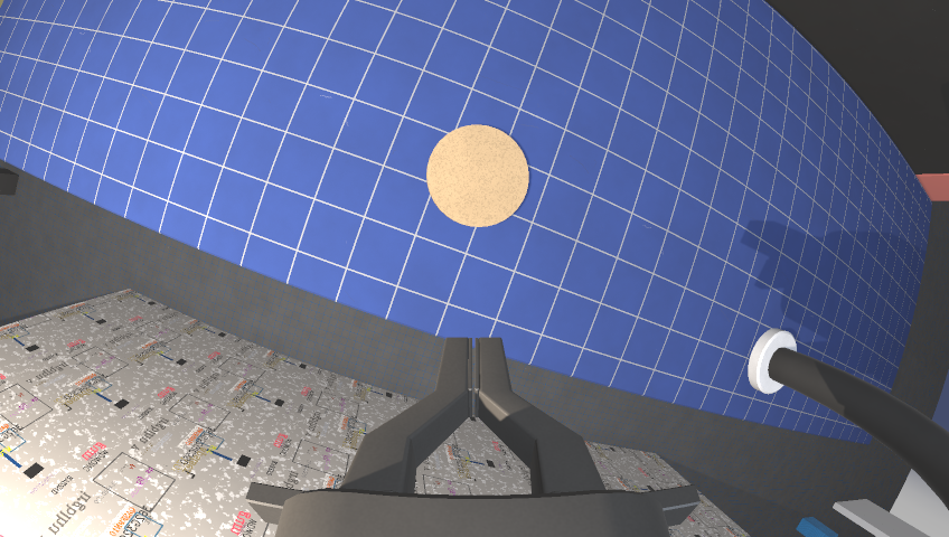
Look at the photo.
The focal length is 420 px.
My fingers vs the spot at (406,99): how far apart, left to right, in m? About 0.06m left.
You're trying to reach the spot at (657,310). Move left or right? The answer is right.
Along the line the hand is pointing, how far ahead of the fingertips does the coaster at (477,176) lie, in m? Around 0.27m forward.
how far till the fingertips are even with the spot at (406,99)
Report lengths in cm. Looks like 29cm.
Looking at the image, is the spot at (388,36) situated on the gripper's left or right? From what I can see, left.
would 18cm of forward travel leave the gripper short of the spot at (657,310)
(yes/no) yes
